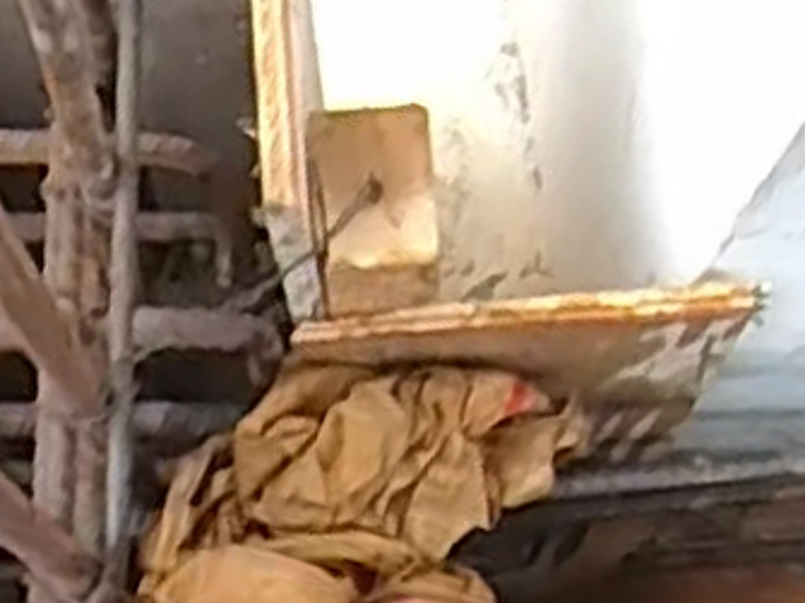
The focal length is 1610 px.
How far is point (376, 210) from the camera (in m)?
0.534
